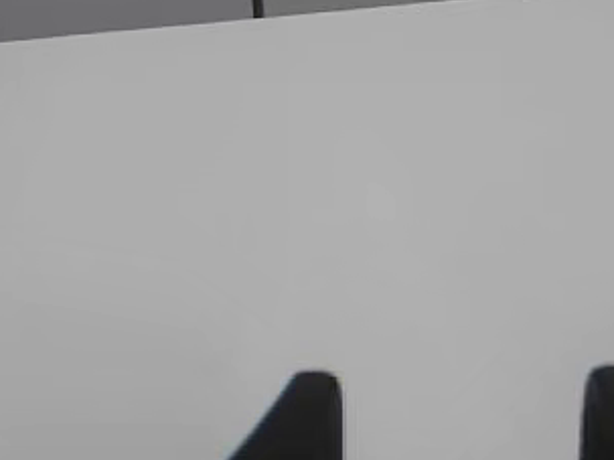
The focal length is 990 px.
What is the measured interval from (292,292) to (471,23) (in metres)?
0.205

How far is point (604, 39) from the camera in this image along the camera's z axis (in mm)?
478

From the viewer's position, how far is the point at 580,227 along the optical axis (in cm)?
37.4

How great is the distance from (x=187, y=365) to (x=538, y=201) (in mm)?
150

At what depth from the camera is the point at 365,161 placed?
40.4 cm

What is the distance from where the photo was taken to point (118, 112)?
428 millimetres

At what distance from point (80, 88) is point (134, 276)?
119mm

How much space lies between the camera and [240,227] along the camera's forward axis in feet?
1.230

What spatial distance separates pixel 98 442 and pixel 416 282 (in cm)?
11.6

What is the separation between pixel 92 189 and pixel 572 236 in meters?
0.183

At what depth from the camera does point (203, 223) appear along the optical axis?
0.377 m

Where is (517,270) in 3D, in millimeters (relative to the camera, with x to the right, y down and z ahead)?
(76, 15, 357)

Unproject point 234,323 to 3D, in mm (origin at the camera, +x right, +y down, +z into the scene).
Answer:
(-24, 31, 341)

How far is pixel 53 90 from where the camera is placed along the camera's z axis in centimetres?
43.9

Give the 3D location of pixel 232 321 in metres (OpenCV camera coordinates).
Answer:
(-0.024, 0.030, 0.342)

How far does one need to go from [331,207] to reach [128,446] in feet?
0.394

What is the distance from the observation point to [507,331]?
1.103ft

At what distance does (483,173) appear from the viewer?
15.67 inches
